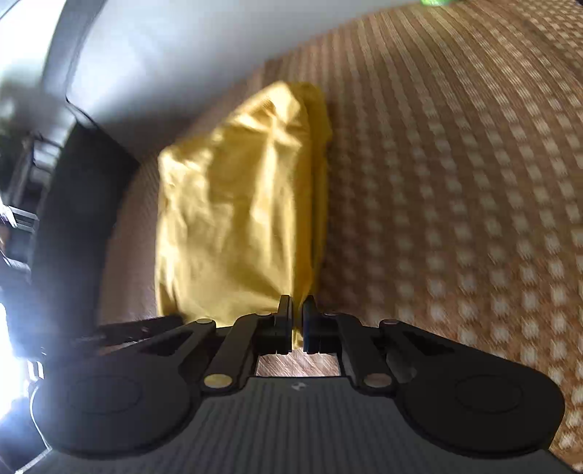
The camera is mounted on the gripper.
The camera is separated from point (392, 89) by 8.4 in.
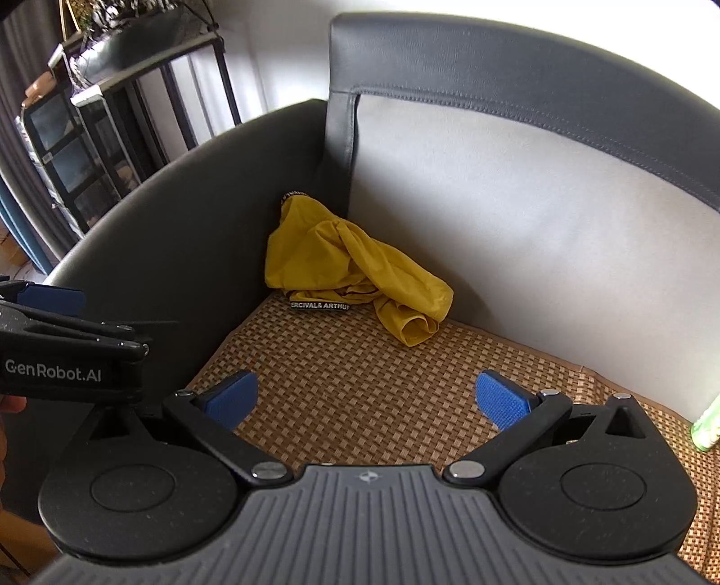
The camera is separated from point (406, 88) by 15.2 in.
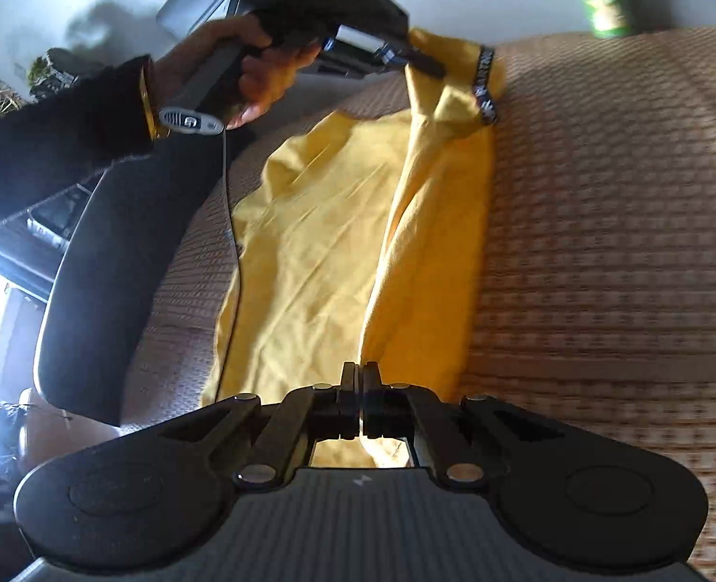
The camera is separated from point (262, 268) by 15.4 in.
